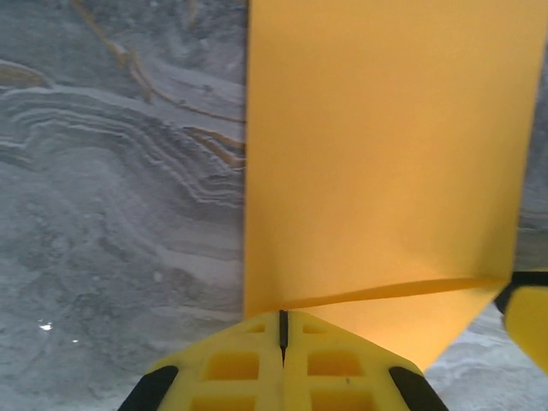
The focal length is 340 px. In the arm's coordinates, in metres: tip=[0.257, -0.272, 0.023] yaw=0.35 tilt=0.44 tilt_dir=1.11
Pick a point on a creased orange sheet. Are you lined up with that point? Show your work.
Creased orange sheet: pixel (390, 107)
Going straight down, the gripper lands at: (274, 319)
Gap right in the image ≈ 0.036 m
Gap up in the image ≈ 0.063 m
Image right, in the arm's axes = (cos(yaw), sin(yaw)) = (cos(0.35), sin(0.35)) = (0.939, 0.343)
Image up, in the arm's axes = (-sin(yaw), cos(yaw)) = (-0.343, 0.939)
Move = gap right × image right + gap up × image up = 0.036 × (0.939, 0.343) + 0.063 × (-0.343, 0.939) = (0.012, 0.072) m
Target = tip + move = (0.257, -0.272) + (0.012, 0.072) = (0.269, -0.200) m
Distance to move = √(0.012² + 0.072²) = 0.073 m
Lined up (within 0.02 m)? 0.073 ≥ 0.02, so no
